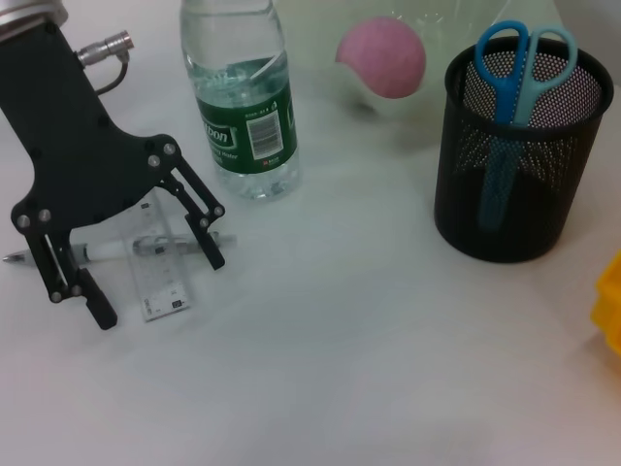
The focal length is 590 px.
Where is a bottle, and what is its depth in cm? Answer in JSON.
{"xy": [241, 98], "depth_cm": 34.1}
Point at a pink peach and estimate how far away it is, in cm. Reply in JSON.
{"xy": [380, 56], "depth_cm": 41.9}
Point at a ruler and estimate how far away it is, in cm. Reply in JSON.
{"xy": [163, 282], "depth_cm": 35.9}
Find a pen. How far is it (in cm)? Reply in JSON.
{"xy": [108, 252], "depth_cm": 38.0}
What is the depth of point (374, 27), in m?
0.428
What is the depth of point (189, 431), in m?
0.302
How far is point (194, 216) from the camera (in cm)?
34.4
